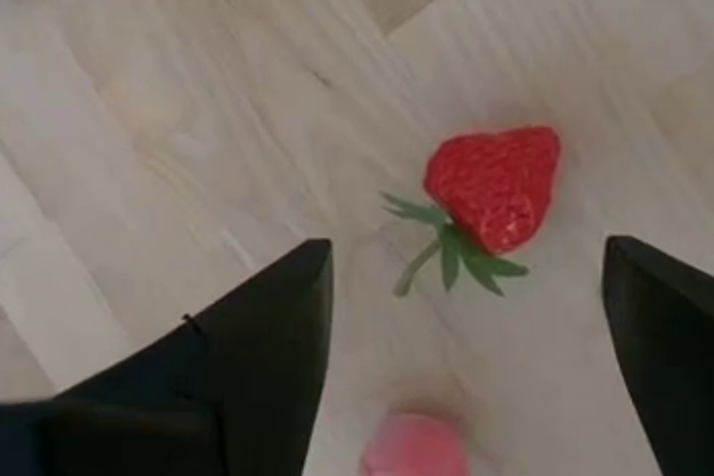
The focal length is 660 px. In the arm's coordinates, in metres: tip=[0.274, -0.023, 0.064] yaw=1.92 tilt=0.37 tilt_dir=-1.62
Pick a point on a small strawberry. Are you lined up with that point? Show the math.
Small strawberry: pixel (489, 177)
Spot straight below the gripper: (520, 185)
Error right in the picture ≈ -0.007 m
Error up in the picture ≈ 0.001 m
Picture right, in the arm's axes = (cos(yaw), sin(yaw)) = (cos(1.92), sin(1.92)) = (-0.342, 0.940)
Picture up, in the arm's axes = (-sin(yaw), cos(yaw)) = (-0.940, -0.342)
Move = error right × picture right + error up × picture up = -0.007 × (-0.342, 0.940) + 0.001 × (-0.940, -0.342) = (0.001, -0.007) m
Target = tip + move = (0.274, -0.023) + (0.001, -0.007) = (0.275, -0.030) m
Distance to move = √(0.001² + (-0.007)²) = 0.007 m
Lined up (within 0.02 m)? 0.007 < 0.02, so yes
